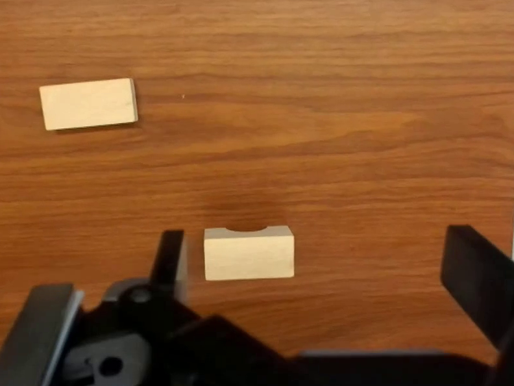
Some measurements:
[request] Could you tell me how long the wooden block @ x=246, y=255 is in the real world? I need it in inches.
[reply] It comes to about 2.4 inches.
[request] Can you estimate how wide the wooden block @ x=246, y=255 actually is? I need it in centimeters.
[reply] That'd be about 3.2 centimeters.
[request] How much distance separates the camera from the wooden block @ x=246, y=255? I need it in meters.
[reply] 0.322 meters.
